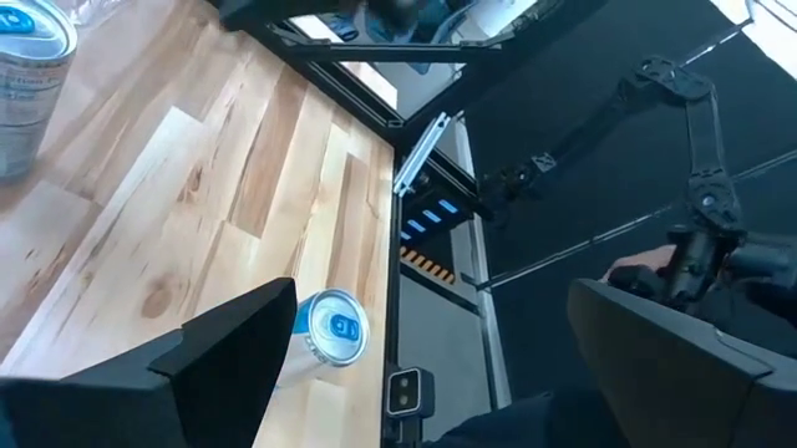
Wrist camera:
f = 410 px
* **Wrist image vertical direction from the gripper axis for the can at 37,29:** up
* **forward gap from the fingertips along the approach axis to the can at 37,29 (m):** 0.141
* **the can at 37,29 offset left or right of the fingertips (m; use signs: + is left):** +0.205
